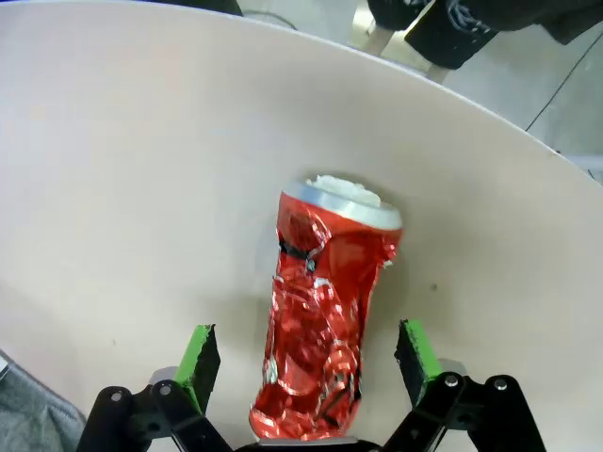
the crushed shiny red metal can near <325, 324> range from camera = 137 millimeters
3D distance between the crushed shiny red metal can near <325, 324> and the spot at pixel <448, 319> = 80 millimeters
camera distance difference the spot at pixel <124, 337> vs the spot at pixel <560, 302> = 28 millimeters
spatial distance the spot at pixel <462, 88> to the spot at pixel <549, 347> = 960 millimeters
